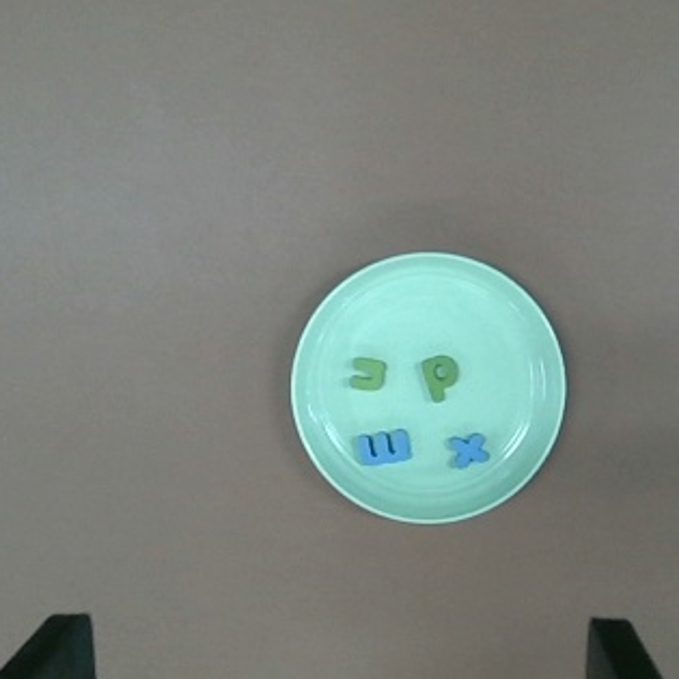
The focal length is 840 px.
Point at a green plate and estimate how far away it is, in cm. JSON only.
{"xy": [432, 287], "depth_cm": 62.4}
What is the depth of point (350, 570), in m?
0.652
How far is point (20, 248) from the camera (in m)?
0.627
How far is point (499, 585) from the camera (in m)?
0.653
